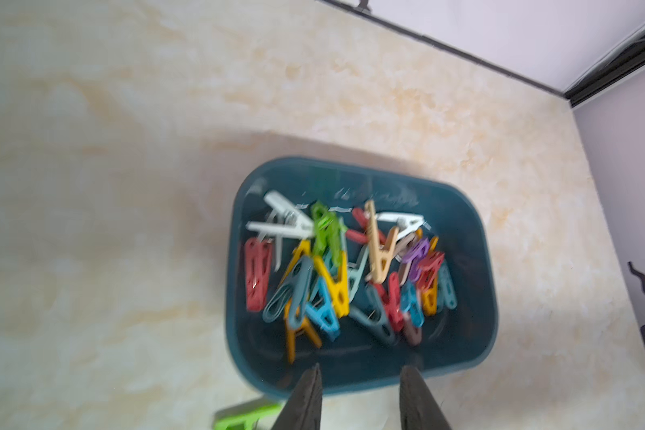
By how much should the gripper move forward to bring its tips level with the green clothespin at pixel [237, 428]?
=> 6cm or so.
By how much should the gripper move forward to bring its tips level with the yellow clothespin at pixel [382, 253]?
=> 17cm or so.
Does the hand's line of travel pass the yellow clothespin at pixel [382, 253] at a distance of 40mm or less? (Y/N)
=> N
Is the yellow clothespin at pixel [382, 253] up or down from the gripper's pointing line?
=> Move down.
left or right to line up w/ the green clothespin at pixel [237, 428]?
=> It's left for the green clothespin at pixel [237, 428].
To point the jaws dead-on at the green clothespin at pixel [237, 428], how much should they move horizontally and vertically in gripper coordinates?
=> Shift 9cm to the left and 13cm down.
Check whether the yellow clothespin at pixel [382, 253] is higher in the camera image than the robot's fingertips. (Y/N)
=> Y.
